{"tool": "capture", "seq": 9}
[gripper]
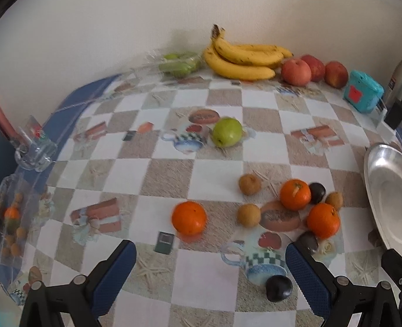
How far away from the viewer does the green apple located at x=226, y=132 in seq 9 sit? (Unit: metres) 0.232
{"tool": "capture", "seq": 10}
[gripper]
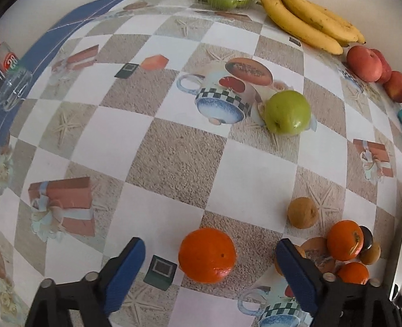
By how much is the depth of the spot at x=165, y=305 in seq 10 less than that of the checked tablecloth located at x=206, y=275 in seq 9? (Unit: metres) 0.053
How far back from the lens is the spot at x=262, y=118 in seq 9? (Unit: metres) 0.286
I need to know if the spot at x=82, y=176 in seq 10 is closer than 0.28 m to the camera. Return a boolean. true
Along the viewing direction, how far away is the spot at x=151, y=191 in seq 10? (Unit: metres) 0.132
